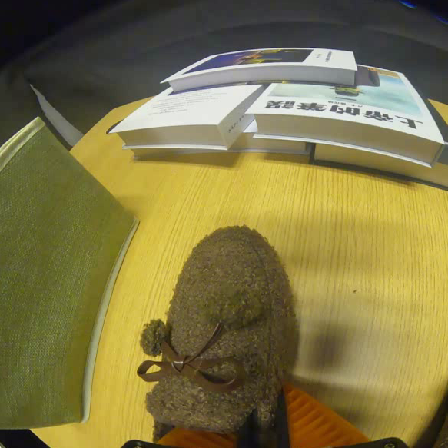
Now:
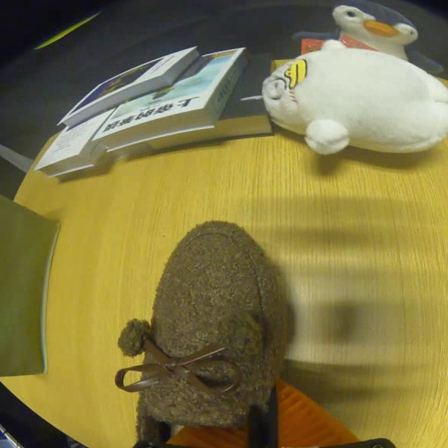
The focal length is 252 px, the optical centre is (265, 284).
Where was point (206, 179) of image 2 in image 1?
[403, 225]
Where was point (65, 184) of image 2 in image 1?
[149, 165]
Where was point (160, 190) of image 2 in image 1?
[339, 219]
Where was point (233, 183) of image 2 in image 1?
[435, 241]
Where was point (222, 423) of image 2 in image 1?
on the gripper
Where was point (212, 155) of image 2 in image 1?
[401, 194]
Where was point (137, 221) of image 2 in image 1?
[305, 256]
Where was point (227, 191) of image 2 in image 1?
[431, 250]
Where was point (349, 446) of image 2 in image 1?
on the gripper
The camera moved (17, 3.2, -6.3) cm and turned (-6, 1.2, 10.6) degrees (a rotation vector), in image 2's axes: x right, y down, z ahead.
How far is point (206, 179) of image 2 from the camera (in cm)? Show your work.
Same point in image 1: (403, 225)
Lens distortion: too large to triangulate
Depth: about 25.3 cm
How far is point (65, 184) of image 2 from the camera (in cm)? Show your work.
Same point in image 1: (149, 165)
Lens distortion: too large to triangulate
Depth: about 32.2 cm
